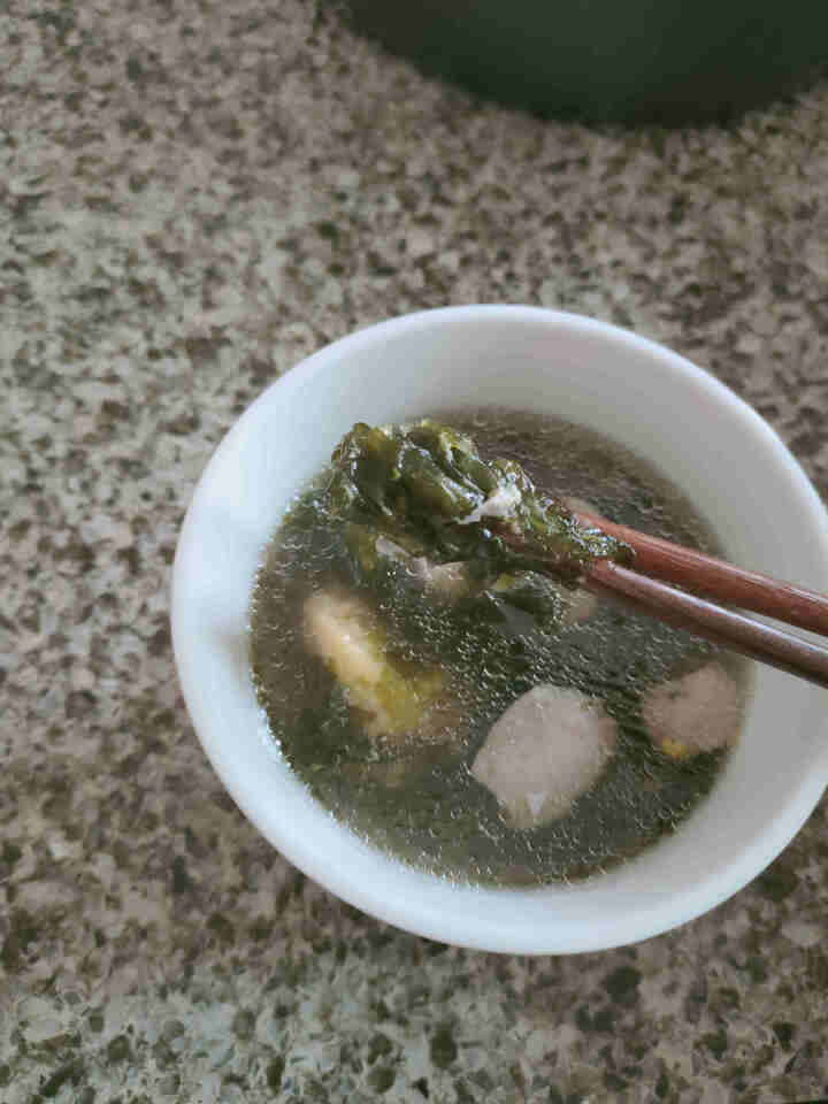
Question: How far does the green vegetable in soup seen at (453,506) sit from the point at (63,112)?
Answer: 16.5 cm

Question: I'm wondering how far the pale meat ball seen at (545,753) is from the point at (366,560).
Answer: 4.8 cm

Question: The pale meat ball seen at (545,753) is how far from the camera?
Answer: 30.7 cm

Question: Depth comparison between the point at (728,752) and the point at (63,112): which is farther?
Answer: The point at (63,112)

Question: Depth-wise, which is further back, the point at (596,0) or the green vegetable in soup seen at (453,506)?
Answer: The point at (596,0)

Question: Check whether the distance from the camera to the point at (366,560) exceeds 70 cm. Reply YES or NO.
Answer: NO

